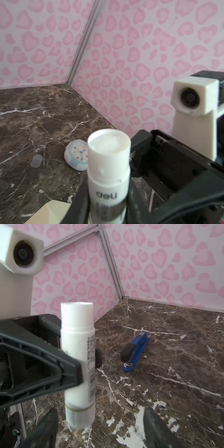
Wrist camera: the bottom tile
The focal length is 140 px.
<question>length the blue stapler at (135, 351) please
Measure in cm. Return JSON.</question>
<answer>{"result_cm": 14.3}</answer>
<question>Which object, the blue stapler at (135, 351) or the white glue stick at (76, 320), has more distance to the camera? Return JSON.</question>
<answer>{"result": "blue stapler"}</answer>
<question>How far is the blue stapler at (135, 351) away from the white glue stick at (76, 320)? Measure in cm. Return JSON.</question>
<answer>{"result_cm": 40.9}</answer>
